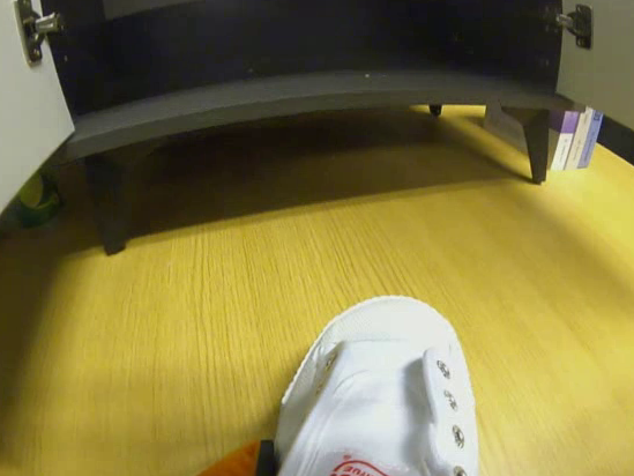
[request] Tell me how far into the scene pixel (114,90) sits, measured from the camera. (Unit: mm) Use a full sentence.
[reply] From the viewpoint of this photo, pixel (114,90) is 307 millimetres away.
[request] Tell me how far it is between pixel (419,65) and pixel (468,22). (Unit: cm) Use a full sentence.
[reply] A straight line from pixel (419,65) to pixel (468,22) would be 17.2 centimetres long.
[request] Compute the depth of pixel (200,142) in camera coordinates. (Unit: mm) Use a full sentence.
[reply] Pixel (200,142) is at a depth of 449 millimetres.
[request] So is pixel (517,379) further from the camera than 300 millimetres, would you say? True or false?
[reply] False
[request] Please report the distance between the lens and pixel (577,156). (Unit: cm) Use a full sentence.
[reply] The camera is separated from pixel (577,156) by 37.4 centimetres.
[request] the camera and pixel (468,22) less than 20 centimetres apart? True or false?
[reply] False
